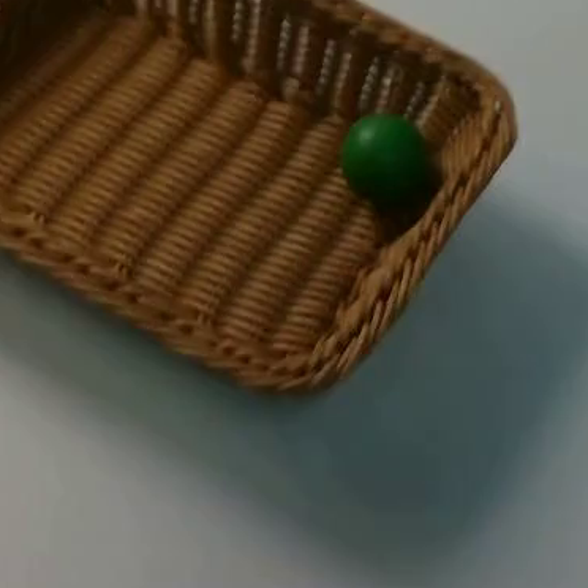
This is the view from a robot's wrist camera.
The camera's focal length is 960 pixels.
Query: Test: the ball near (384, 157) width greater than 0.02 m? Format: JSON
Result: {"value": true}
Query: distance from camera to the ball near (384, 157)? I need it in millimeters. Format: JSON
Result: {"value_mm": 452}
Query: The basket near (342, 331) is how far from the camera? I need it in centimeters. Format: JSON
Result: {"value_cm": 38.6}
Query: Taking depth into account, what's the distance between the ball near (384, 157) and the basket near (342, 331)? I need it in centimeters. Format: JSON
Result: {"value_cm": 10.9}
